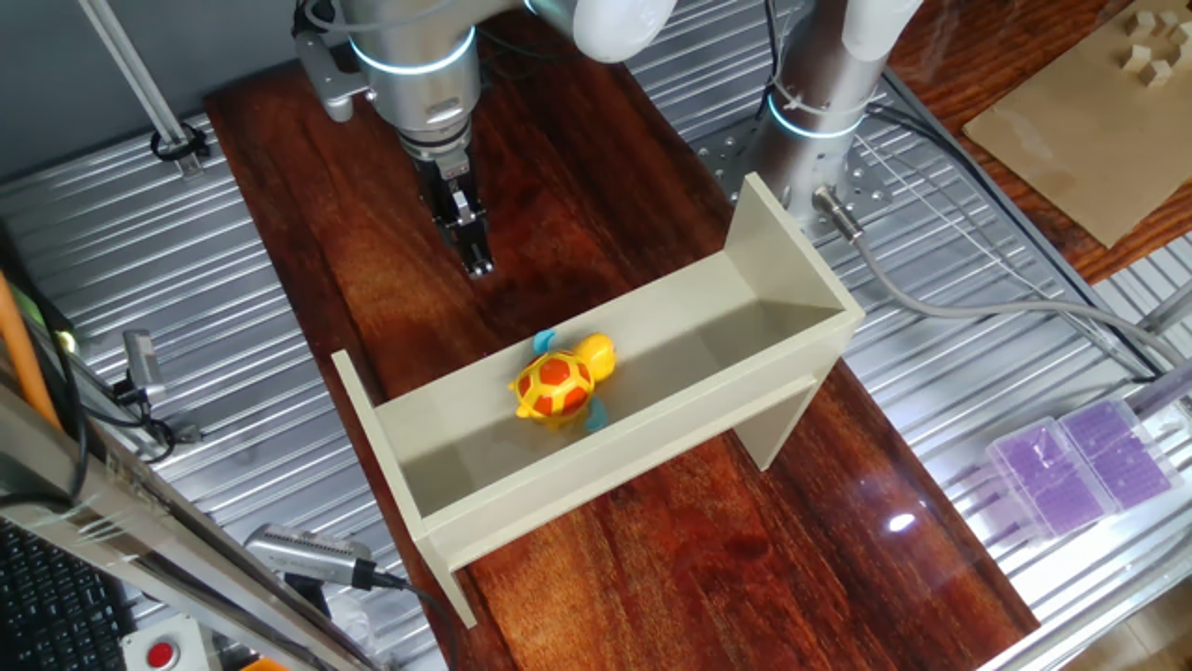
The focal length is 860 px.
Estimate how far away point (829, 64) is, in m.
0.976
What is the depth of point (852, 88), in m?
1.005
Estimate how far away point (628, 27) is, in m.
0.630
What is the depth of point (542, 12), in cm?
65.1
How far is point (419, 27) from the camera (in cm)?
64.2
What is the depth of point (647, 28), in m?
0.649
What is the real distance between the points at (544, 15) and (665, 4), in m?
0.092
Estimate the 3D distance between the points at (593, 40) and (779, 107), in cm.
50.9
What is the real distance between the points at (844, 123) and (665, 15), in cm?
47.9
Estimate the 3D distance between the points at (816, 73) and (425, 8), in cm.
53.1
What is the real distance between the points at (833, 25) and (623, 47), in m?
0.391
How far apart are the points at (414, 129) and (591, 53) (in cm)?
18.2
